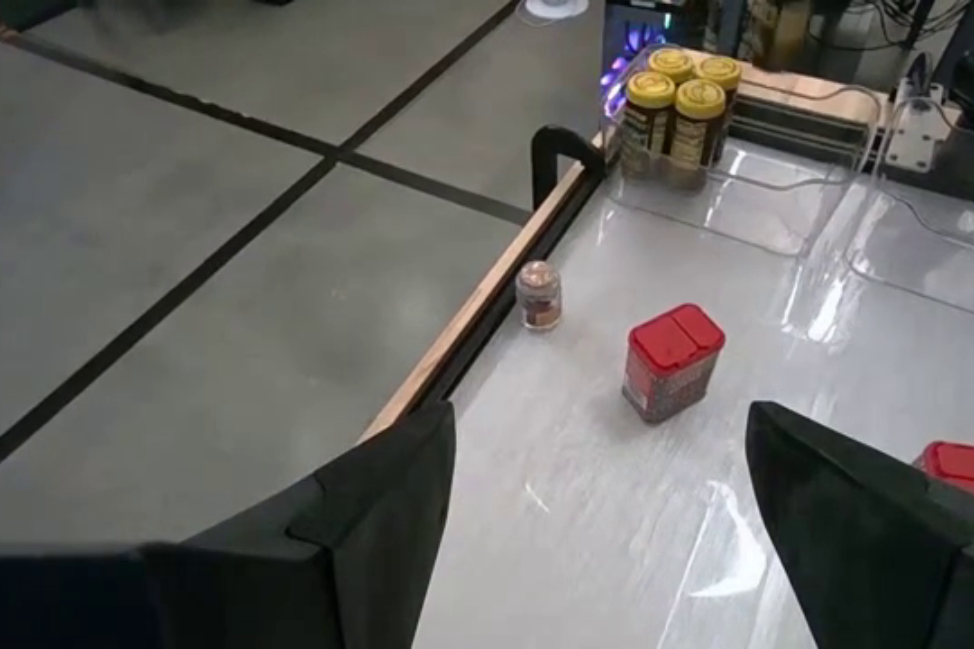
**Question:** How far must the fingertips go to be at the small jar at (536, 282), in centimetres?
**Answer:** 40.7 cm.

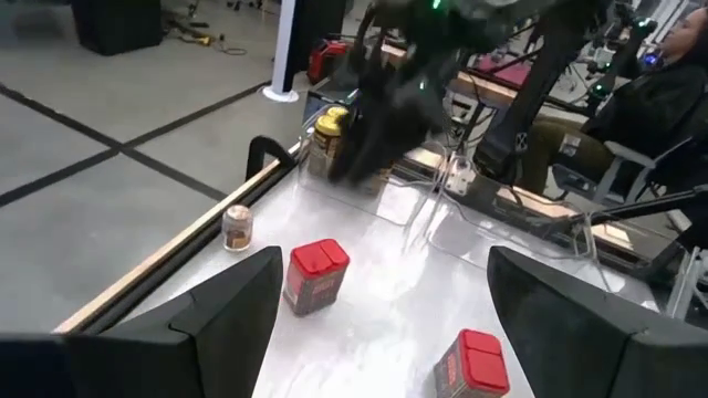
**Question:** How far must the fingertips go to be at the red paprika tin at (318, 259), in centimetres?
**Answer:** 32.6 cm.

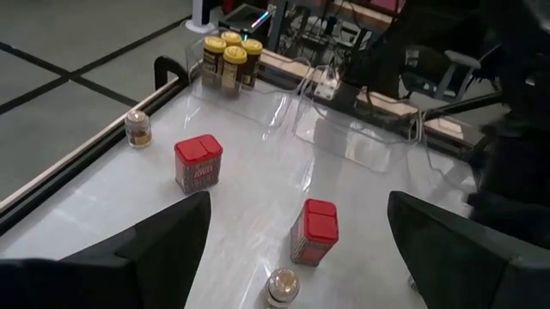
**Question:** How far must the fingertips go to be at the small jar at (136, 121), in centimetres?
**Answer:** 44.4 cm.

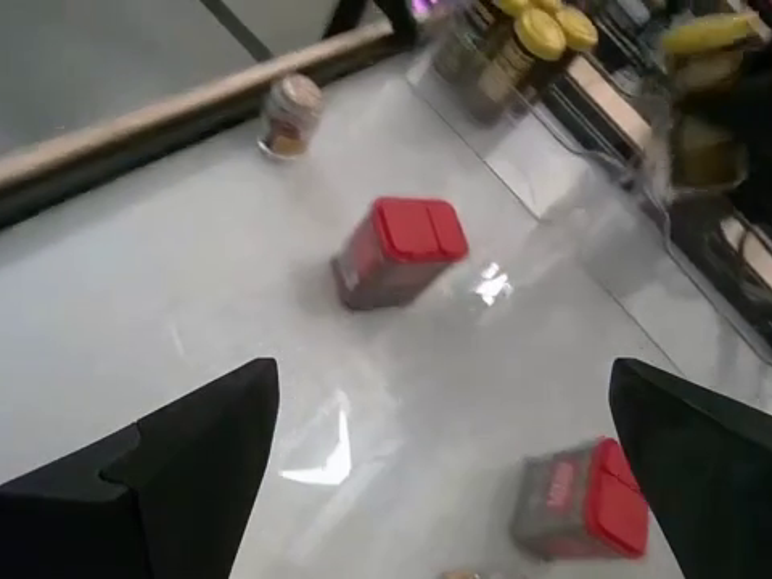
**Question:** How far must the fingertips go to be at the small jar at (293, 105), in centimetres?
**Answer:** 32.1 cm.

